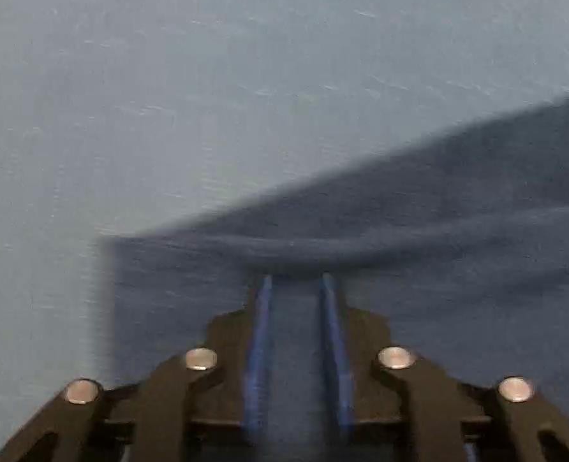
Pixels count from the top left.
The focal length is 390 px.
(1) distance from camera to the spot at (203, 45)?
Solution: approx. 7.9in
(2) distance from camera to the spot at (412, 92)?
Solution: approx. 7.4in
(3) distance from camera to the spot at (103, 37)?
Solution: approx. 8.1in
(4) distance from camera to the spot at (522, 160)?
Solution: approx. 6.2in
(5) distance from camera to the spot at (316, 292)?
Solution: approx. 5.2in
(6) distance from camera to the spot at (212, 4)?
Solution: approx. 8.6in
